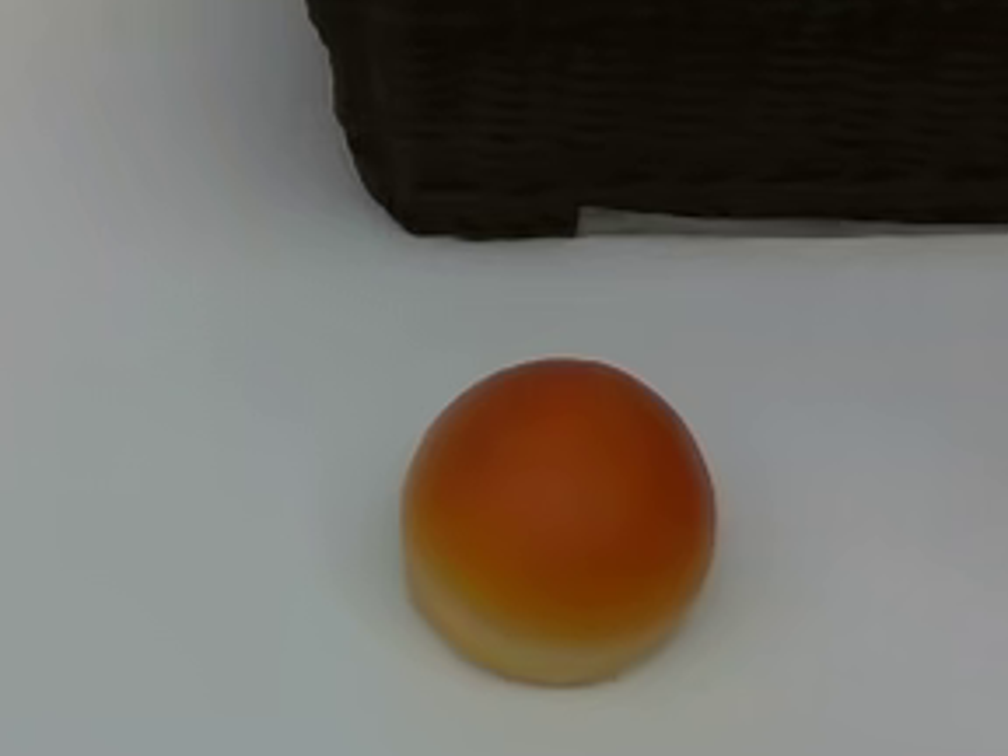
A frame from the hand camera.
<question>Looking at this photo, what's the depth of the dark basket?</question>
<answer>0.463 m</answer>
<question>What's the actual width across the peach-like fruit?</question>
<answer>0.064 m</answer>
